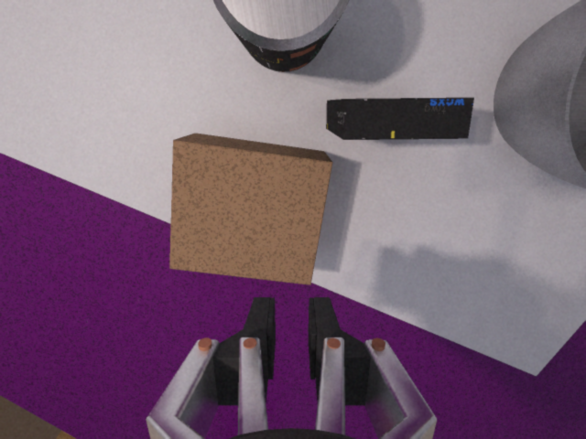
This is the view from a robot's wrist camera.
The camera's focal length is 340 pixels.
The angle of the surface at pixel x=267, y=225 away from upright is 90°.
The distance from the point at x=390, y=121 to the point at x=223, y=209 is 127 mm.
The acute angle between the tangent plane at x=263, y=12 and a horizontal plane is 0°.
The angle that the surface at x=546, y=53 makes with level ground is 86°.
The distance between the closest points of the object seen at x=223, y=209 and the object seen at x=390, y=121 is 18 mm.
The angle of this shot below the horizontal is 71°.
